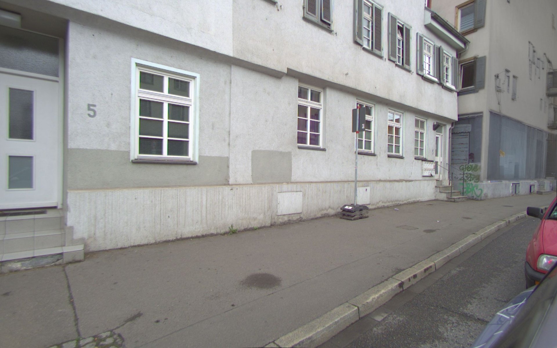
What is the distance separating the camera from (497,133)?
1395 centimetres

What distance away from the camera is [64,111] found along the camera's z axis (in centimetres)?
457

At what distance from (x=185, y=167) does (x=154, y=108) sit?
1166mm

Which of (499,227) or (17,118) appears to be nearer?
(17,118)

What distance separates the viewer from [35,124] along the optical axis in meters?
4.73

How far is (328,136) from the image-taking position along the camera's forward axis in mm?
8034

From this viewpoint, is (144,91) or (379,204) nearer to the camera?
(144,91)

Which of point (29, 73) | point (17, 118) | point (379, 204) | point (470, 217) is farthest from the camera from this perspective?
point (379, 204)

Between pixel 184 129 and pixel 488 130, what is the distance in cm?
1398

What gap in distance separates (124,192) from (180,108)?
1.78 meters

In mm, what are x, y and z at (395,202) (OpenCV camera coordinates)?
(4298, 1090, 10258)

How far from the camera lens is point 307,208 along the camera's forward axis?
24.2ft

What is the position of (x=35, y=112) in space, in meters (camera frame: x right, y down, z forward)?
(-3.96, -0.93, 4.76)

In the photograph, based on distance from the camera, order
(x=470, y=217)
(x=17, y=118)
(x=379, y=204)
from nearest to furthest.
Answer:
(x=17, y=118), (x=470, y=217), (x=379, y=204)

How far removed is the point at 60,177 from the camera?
4768 mm

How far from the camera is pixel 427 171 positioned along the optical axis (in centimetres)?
1197

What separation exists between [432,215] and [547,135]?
46.2 feet

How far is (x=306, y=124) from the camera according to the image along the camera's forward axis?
7937 mm

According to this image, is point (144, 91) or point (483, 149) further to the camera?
point (483, 149)

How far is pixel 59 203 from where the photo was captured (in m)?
4.68

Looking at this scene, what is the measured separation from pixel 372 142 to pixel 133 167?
750cm

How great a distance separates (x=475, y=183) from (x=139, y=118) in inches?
575

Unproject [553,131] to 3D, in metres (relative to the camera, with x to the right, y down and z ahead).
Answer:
(16.35, -2.20, 16.86)
